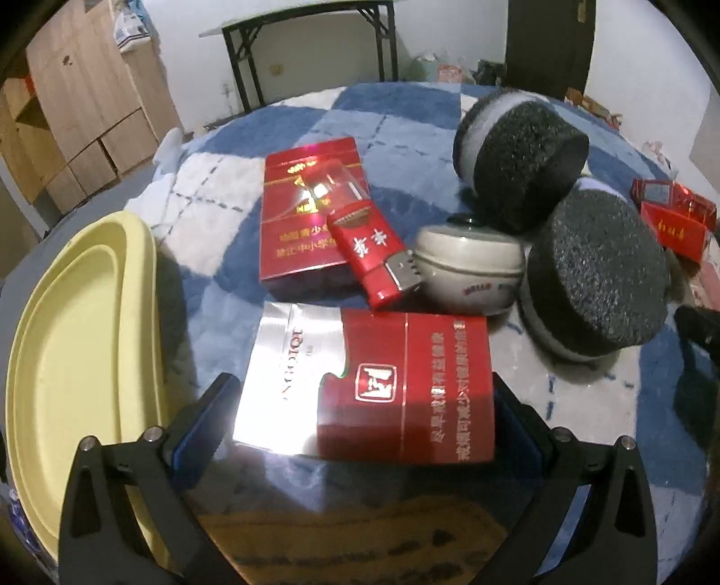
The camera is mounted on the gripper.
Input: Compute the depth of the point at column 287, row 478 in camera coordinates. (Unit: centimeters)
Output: 9.1 cm
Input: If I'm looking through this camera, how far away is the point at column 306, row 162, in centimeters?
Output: 14.0 cm
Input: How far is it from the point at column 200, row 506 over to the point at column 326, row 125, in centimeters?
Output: 27.8 cm
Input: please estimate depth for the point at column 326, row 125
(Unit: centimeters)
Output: 20.7 cm
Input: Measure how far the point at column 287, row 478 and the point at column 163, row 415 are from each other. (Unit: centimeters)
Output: 5.6 cm
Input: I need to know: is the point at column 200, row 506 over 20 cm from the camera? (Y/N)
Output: N
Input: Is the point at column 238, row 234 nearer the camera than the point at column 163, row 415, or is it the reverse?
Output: the point at column 163, row 415
